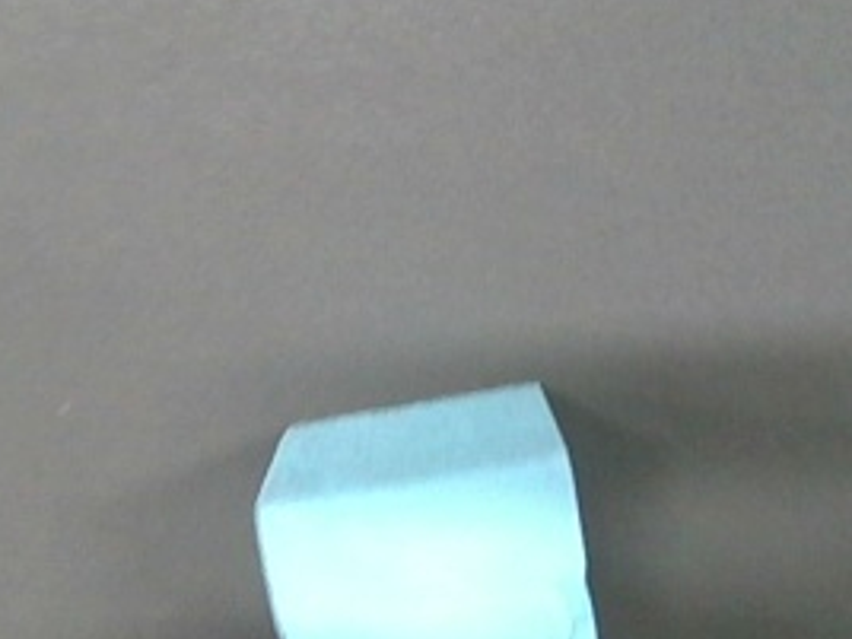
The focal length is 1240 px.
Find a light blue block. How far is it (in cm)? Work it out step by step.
Pixel: (421, 522)
Edge pixels: (278, 620), (582, 570)
Size in pixels = sqrt((582 - 278)^2 + (620 - 570)^2) = 308 px
Actual size ≈ 5.5 cm
Distance = focal length * actual size / size in pixels = 1240 * 5.5 / 308 = 22.1 cm
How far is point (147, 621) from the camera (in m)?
0.290
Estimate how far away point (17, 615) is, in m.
0.291
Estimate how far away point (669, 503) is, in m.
0.279
